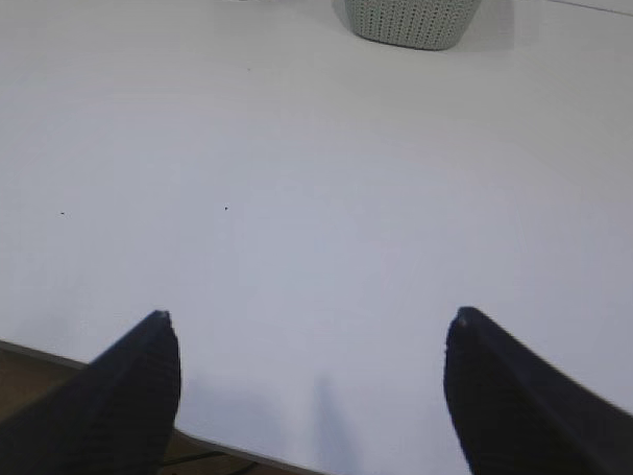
Pick the farther one: point [604, 330] or point [211, 129].
point [211, 129]

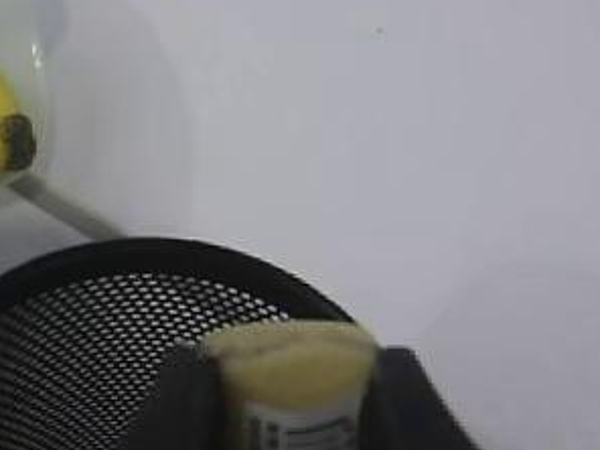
Pick the farther one: point [140, 343] or point [412, 317].
point [412, 317]

